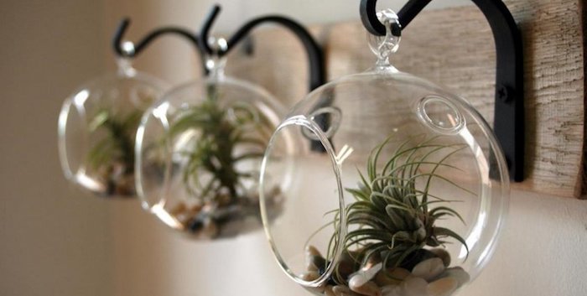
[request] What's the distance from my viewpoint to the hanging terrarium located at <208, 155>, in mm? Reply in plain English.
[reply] Relative to the camera, the hanging terrarium located at <208, 155> sits at a depth of 628 millimetres.
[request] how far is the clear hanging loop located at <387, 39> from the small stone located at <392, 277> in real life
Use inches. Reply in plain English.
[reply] The actual distance between the small stone located at <392, 277> and the clear hanging loop located at <387, 39> is close to 4.1 inches.
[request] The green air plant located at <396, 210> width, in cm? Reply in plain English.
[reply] In reality, the green air plant located at <396, 210> is 7.3 centimetres wide.
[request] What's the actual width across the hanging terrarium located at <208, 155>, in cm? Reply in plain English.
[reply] The hanging terrarium located at <208, 155> measures 9.3 centimetres across.
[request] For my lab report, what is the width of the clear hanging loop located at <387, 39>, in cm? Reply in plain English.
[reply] The estimated width of the clear hanging loop located at <387, 39> is 1.4 centimetres.
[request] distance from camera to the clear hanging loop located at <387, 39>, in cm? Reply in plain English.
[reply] From where the picture was taken, the clear hanging loop located at <387, 39> is about 44.5 centimetres away.
